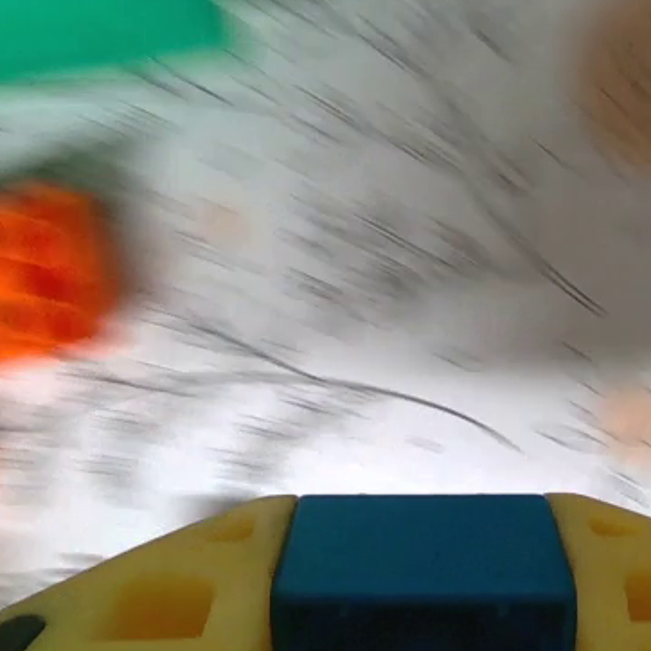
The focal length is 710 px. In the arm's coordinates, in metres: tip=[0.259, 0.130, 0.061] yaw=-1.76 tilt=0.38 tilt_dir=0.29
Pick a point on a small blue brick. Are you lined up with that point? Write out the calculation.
Small blue brick: at (437, 596)
Spot straight below the gripper: (418, 531)
Offset right in the image ≈ 0.007 m
Offset up in the image ≈ 0.008 m (measured parallel to the ground, though from here the point appears below the landing spot)
Image right, in the arm's axes = (cos(yaw), sin(yaw)) = (cos(-1.76), sin(-1.76)) = (-0.188, -0.982)
Image up, in the arm's axes = (-sin(yaw), cos(yaw)) = (0.982, -0.188)
Move = offset right * image right + offset up * image up = 0.007 * (-0.188, -0.982) + 0.008 * (0.982, -0.188) = (0.007, -0.008) m
Target = tip + move = (0.259, 0.130) + (0.007, -0.008) = (0.266, 0.122) m
Length of the move = sqrt(0.007^2 + (-0.008)^2) = 0.011 m
Lined up (within 0.02 m)? 0.011 < 0.02, so yes
